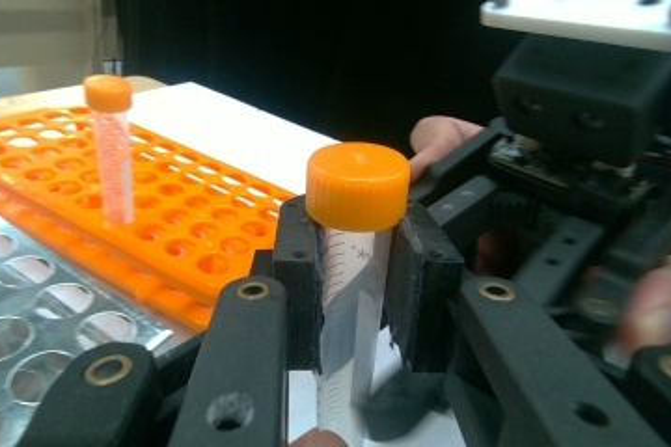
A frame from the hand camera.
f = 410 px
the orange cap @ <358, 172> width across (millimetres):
20
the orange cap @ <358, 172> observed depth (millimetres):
80
